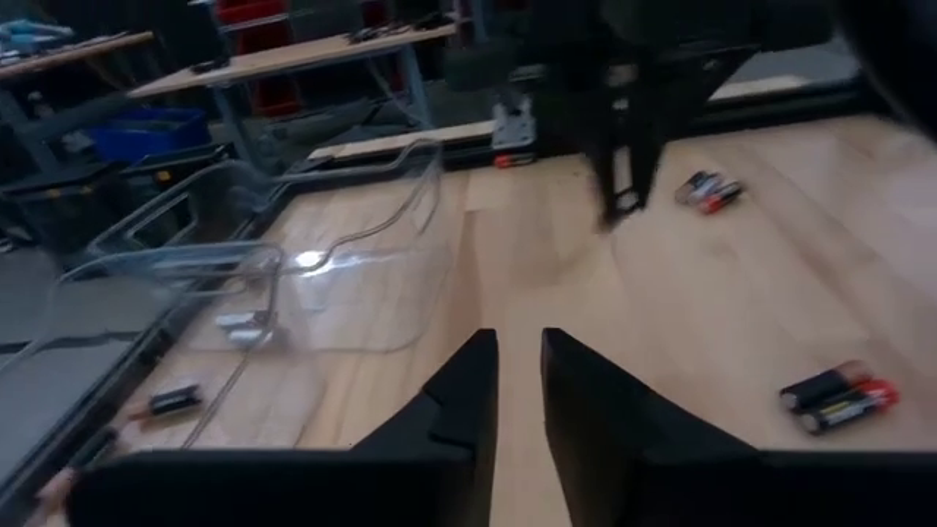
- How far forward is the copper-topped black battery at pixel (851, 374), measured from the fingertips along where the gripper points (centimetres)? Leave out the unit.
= 12.4
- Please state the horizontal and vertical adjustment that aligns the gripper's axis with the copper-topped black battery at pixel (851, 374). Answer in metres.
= right 0.195 and down 0.086
